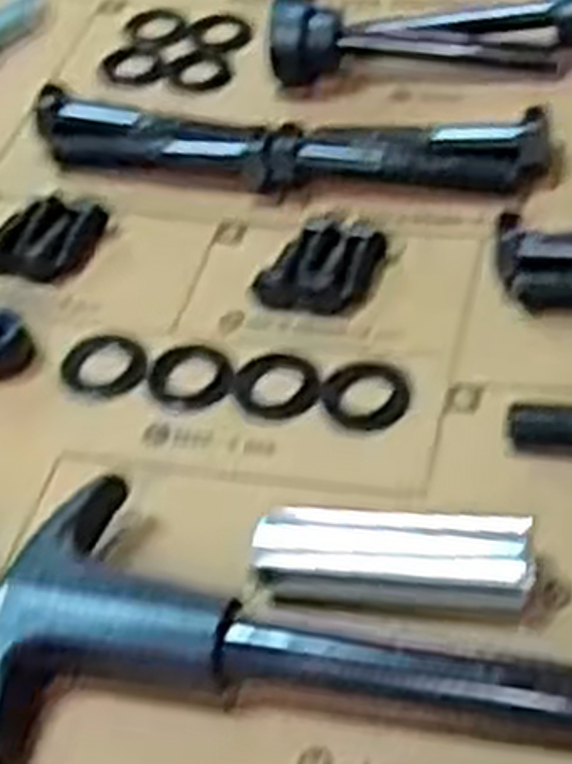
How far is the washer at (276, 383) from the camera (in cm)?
28.6
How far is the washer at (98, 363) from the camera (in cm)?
29.4
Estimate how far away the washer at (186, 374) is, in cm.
28.9
